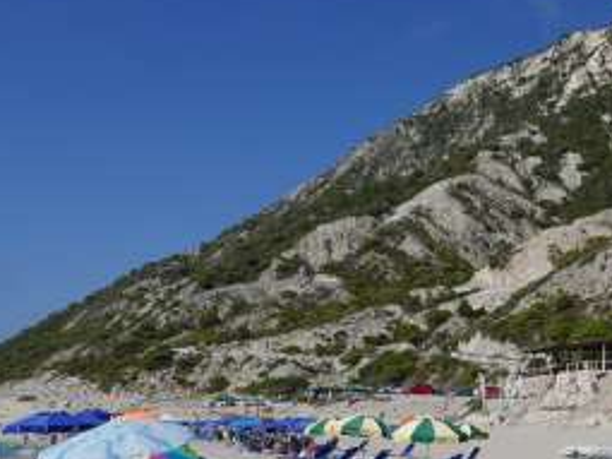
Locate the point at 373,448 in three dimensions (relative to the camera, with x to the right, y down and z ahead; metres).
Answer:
(2.70, 8.73, 41.06)

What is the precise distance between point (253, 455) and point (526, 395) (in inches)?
551

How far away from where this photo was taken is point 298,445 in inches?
1438

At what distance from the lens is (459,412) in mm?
54599

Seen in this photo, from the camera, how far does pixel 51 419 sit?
30397 millimetres

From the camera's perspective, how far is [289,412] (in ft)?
226

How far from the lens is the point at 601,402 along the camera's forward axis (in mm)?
39470

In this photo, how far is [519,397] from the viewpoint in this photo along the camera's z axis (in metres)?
48.0

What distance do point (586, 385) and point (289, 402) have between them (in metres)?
39.3

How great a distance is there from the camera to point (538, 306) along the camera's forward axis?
71.3 metres

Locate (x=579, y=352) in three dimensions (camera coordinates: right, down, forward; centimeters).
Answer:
(1307, 585, 4837)

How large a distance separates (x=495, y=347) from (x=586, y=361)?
25.3m

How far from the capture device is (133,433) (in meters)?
12.7

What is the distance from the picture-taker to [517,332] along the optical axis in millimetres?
69560

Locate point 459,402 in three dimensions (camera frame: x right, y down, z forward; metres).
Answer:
(8.74, 9.84, 58.13)
